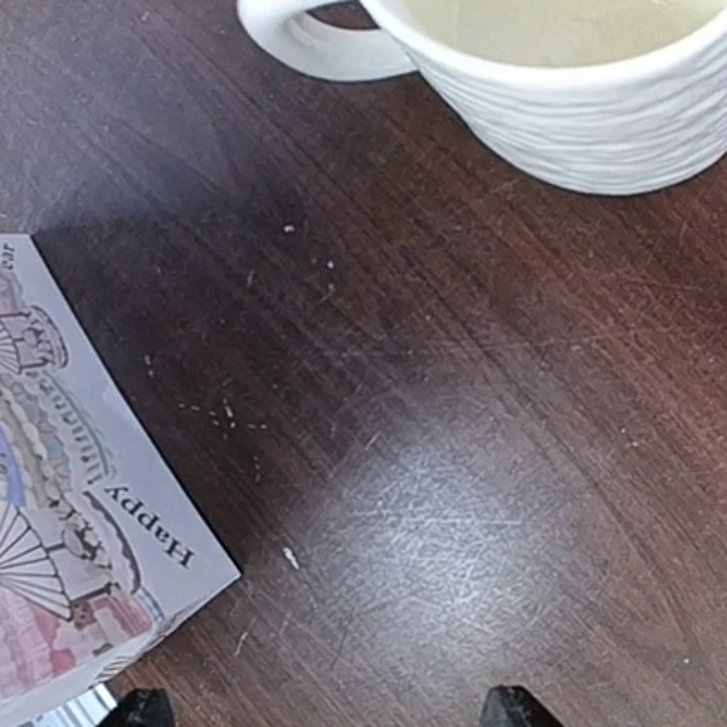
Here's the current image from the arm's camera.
(1) Is the cream mug sitting left or right of the fingertips?
Solution: right
(2) image from the wrist: is it up or down to get on the cream mug
Solution: up
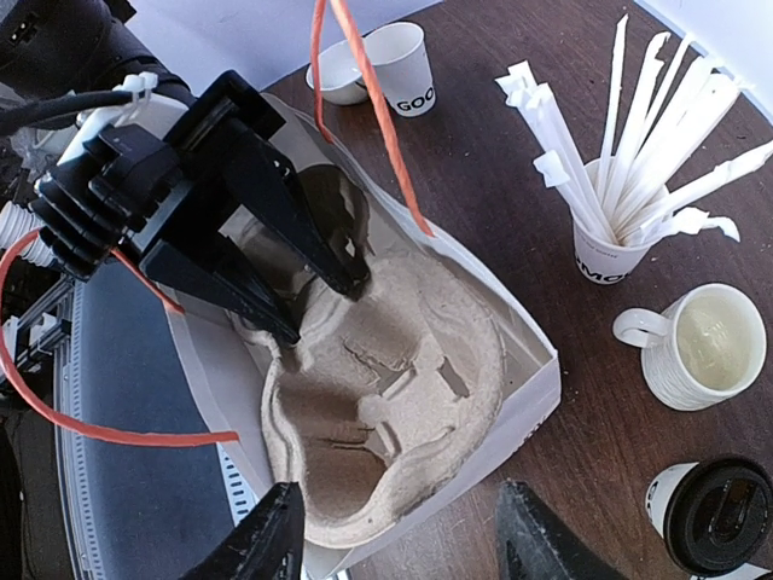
(3) Is the lid @ (718, 514) sitting left or right of the fingertips?
Solution: right
(4) image from the wrist: is it up or down to get on the lid @ (718, 514)
Solution: down
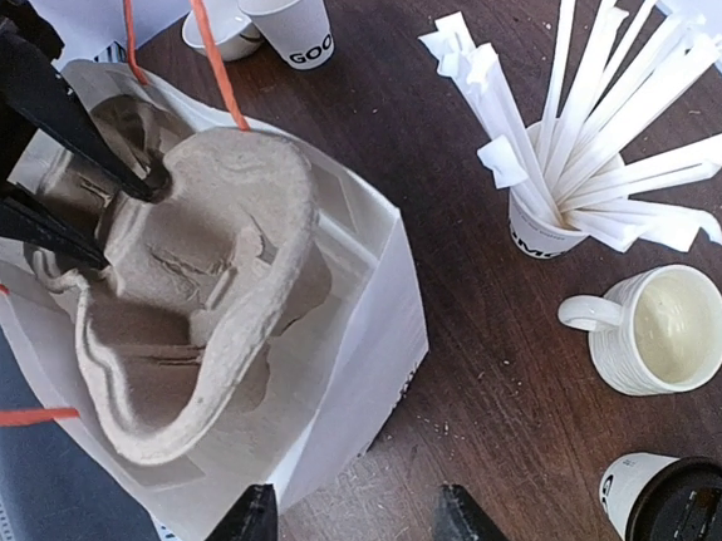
(5) Is the white straw @ (560, 75) sitting left or right of the fingertips?
Solution: right
(6) image from the wrist: is it up or down to get on the white straw @ (560, 75)
Solution: up
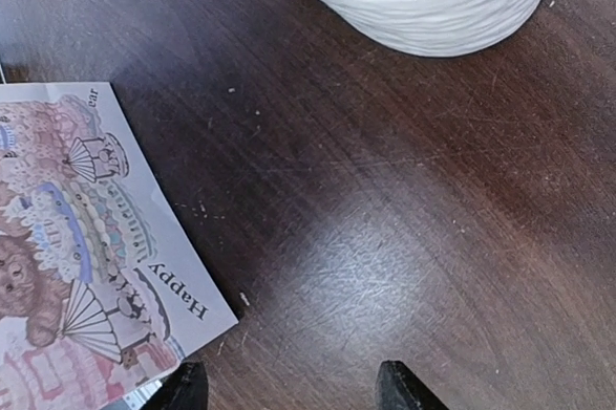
(7) Is the cream mug sitting left or right of the fingertips?
Solution: right
(8) image from the wrist: is it up or down to get on the cream mug
Solution: up
